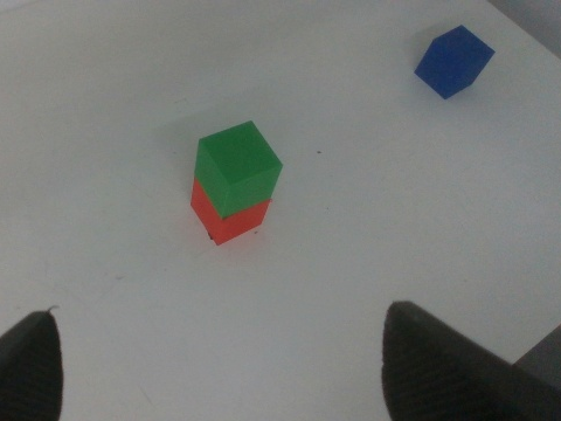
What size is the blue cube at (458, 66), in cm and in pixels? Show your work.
Physical size ≈ 6.1 cm
Endpoints: (431, 44), (474, 79)
Size in pixels = √((474 - 431)² + (79 - 44)²) = 55 px
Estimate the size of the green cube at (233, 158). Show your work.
Physical size ≈ 6.8 cm
Endpoints: (221, 131), (254, 205)
Size in pixels = √((254 - 221)² + (205 - 131)²) = 81 px
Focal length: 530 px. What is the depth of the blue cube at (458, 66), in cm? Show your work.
Depth = focal length × physical size / size in pixels = 530 × 6.1 / 55 = 58.8 cm
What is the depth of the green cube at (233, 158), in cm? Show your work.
Depth = focal length × physical size / size in pixels = 530 × 6.8 / 81 = 44.5 cm
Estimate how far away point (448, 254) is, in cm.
49.5
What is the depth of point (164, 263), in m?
0.468
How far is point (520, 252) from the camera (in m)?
0.503
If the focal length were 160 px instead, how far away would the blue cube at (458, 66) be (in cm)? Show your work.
Depth = focal length × physical size / size in pixels = 160 × 6.1 / 55 = 17.7 cm
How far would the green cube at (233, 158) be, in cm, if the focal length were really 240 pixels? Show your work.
Depth = focal length × physical size / size in pixels = 240 × 6.8 / 81 = 20.1 cm
